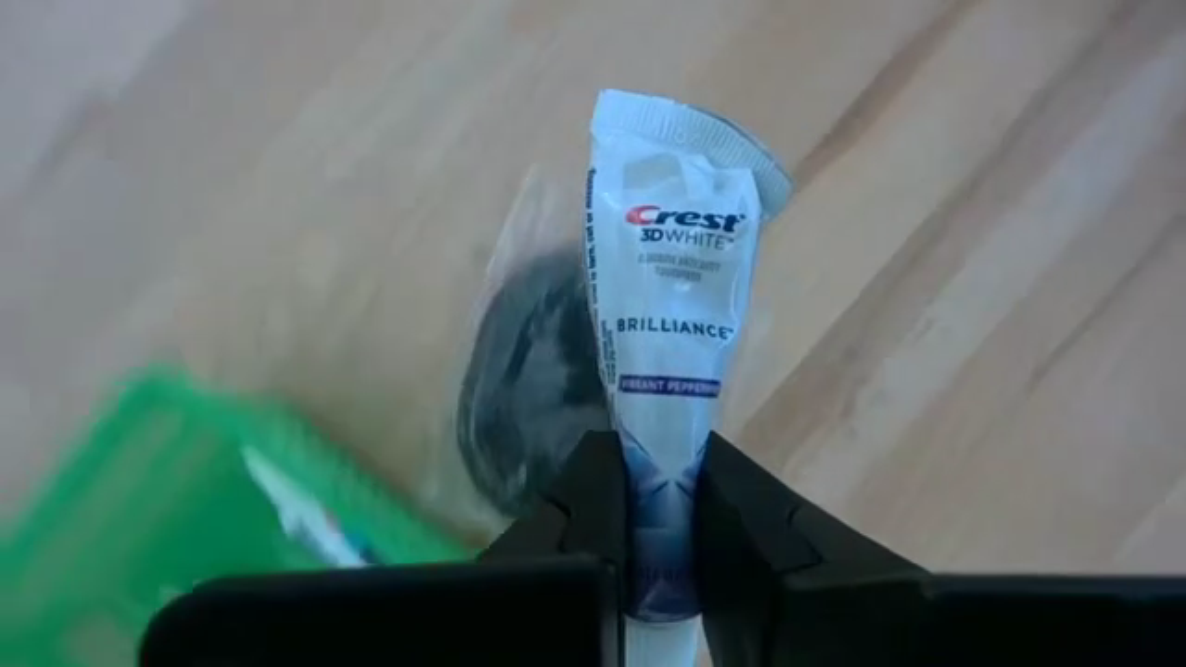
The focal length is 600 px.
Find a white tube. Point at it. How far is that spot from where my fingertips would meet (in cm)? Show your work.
Where the fingertips would meet: pixel (653, 444), depth ≈ 11.0 cm
White tube: pixel (690, 184), depth ≈ 9.3 cm
Ahead = object depth - fingertip depth = 9.3 - 11.0 = -1.7 cm
Right of the fingertips ≈ 0.4 cm
Down from the fingertips ≈ -4.3 cm
Distance = sqrt(ahead^2 + right^2 + down^2) = sqrt((-1.7)^2 + 0.4^2 + (-4.3)^2) = 4.6 cm
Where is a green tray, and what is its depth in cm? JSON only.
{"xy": [204, 491], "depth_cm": 20.1}
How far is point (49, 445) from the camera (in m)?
0.203
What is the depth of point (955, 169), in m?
0.214
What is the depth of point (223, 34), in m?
0.199
